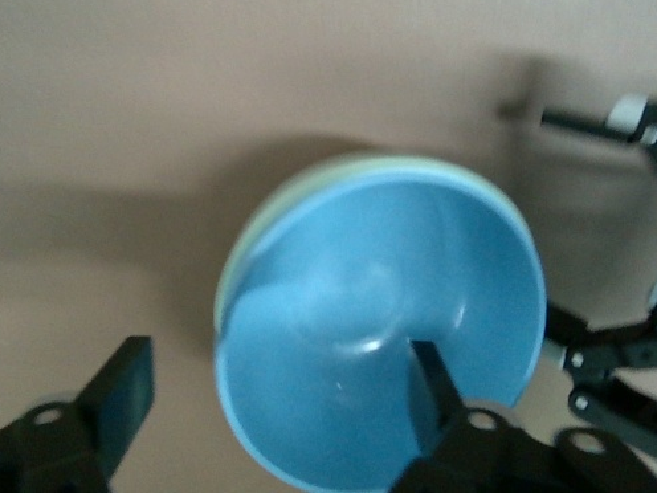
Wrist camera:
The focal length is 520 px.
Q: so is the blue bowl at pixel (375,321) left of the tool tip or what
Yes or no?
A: No.
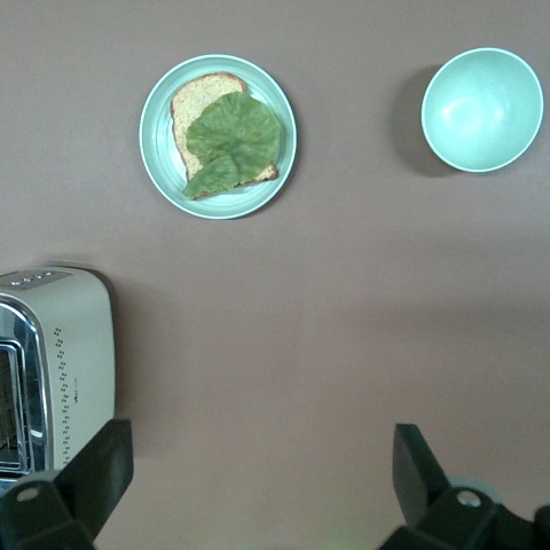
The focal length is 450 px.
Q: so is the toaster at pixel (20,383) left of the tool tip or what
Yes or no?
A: Yes.
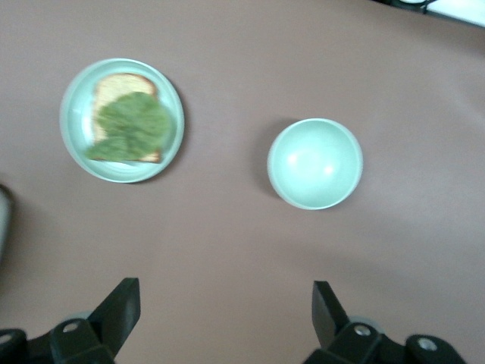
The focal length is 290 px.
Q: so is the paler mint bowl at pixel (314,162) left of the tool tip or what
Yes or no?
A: No.
